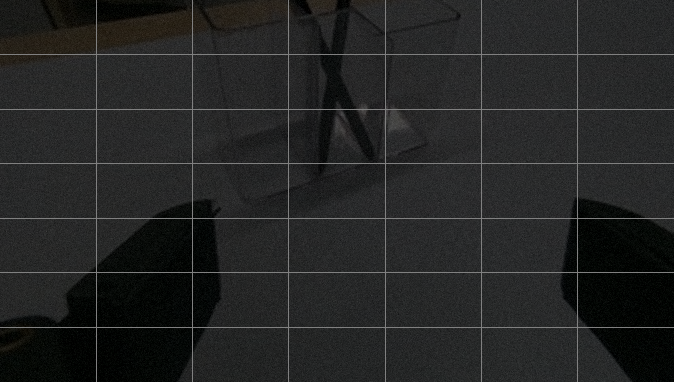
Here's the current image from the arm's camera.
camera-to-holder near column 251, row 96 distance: 19.8 centimeters
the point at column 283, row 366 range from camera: 18.2 centimeters
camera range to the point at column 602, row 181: 27.0 centimeters
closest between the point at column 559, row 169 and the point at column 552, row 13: the point at column 559, row 169
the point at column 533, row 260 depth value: 22.5 centimeters
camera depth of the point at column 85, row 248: 21.9 centimeters
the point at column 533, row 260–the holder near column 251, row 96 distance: 16.3 centimeters
